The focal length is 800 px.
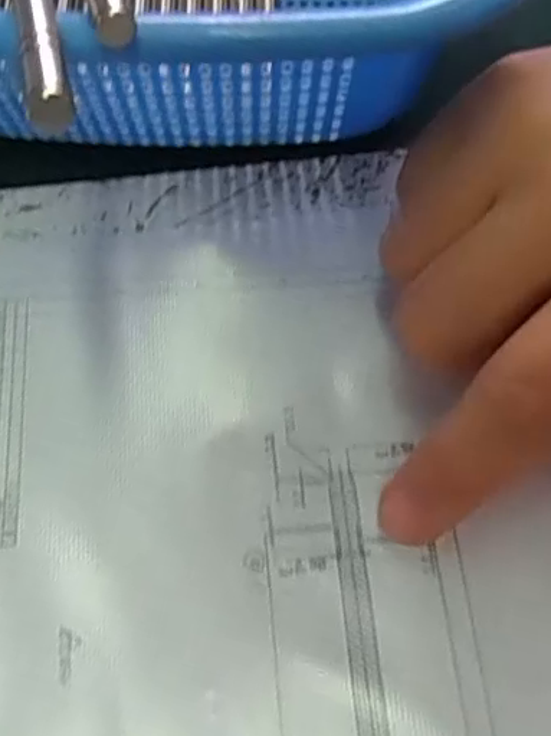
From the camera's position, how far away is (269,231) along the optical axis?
215 mm

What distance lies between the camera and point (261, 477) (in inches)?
7.59

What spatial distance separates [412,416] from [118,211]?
95mm

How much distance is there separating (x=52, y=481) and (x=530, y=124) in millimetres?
132

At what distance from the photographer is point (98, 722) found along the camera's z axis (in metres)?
0.177

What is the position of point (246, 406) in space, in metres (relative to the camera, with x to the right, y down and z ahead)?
(-0.007, 0.008, 0.197)

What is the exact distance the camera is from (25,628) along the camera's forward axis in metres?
0.180

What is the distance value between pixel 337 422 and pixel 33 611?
0.256 feet

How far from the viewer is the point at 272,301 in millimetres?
204

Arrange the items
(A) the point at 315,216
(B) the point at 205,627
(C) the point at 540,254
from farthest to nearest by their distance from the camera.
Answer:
1. (A) the point at 315,216
2. (B) the point at 205,627
3. (C) the point at 540,254

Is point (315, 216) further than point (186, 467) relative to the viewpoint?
Yes

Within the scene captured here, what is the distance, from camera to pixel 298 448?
19.5 centimetres

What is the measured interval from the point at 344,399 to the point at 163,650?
0.220 ft

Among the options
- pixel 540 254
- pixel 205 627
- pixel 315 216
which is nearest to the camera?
pixel 540 254

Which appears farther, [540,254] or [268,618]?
[268,618]

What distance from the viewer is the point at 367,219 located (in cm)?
21.7

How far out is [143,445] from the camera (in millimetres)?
193

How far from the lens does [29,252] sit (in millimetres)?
205

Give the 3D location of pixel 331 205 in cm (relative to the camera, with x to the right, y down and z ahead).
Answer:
(1.6, -4.5, 21.9)

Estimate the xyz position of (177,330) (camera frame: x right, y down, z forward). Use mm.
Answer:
(-24, -10, 200)

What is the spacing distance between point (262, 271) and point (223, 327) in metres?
0.019

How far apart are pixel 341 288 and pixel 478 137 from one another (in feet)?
0.171
